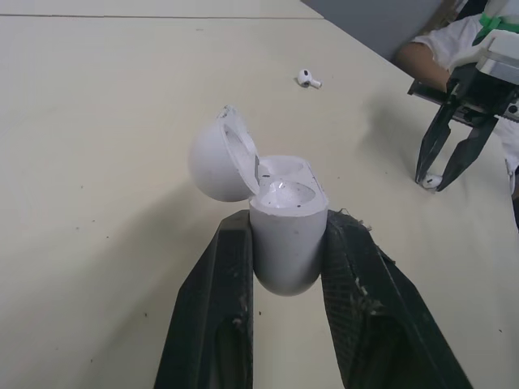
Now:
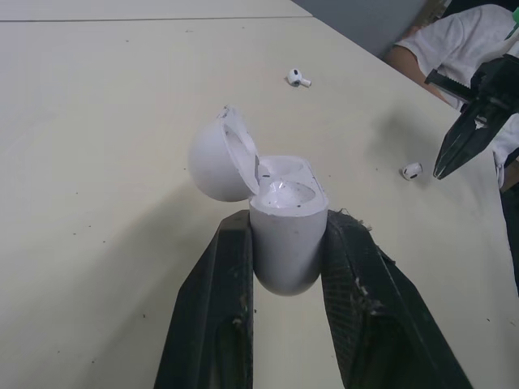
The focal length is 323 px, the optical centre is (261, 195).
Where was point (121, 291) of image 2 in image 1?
[125, 288]
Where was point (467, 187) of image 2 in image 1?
[477, 191]
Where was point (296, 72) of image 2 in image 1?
[306, 73]
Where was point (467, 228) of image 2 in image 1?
[476, 232]
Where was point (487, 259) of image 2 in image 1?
[496, 265]
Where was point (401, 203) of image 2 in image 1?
[409, 205]
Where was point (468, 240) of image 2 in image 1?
[476, 245]
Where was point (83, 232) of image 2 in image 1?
[90, 228]
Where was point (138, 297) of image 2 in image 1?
[142, 294]
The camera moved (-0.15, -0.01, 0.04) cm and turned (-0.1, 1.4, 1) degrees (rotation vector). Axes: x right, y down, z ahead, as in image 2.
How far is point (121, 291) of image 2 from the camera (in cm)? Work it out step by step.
Same point in image 1: (125, 288)
Lens distortion: small
Without the rotation = (125, 288) rotated by (0.1, -1.4, -1) degrees = (117, 291)
Disparity in x = 117 - 121 = -4 px, too small to triangulate
Depth by eye ≈ 12.8 cm
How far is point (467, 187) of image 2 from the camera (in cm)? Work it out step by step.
Same point in image 1: (477, 191)
Lens distortion: small
Without the rotation = (477, 191) rotated by (0.1, -1.4, -1) degrees = (466, 187)
Disparity in x = 466 - 467 = -1 px, too small to triangulate
Depth by eye ≈ 33.6 cm
